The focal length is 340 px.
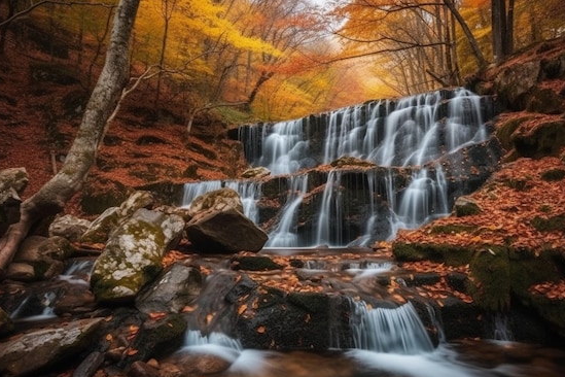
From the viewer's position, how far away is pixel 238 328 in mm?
4261

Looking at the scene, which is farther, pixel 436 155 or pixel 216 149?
pixel 216 149

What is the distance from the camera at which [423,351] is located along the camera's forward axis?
4131 mm

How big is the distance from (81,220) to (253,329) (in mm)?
6414

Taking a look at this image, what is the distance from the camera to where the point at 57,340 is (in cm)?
351

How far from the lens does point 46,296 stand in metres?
5.05

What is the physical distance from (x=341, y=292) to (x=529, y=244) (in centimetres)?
274

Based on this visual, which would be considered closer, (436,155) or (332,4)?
(436,155)

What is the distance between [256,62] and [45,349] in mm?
25704

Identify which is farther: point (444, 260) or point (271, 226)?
point (271, 226)

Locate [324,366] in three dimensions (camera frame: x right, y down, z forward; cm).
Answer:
(48, 199, 377)

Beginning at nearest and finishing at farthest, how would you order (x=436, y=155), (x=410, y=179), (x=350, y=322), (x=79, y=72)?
(x=350, y=322)
(x=410, y=179)
(x=436, y=155)
(x=79, y=72)

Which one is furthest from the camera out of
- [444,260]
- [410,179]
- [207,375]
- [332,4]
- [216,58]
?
[216,58]

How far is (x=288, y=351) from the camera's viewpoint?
410 cm

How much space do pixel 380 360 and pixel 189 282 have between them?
2717mm

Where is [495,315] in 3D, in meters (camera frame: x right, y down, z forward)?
(2.79, 1.67, 4.32)

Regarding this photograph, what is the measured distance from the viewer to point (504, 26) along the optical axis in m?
12.7

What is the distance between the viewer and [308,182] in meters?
10.3

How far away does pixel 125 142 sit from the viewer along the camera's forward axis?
47.6 feet

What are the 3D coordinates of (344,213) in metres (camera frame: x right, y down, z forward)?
(1.71, 0.69, 9.27)

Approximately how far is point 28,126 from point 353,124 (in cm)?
1278

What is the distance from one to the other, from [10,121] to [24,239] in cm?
974

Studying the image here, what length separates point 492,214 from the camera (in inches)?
237
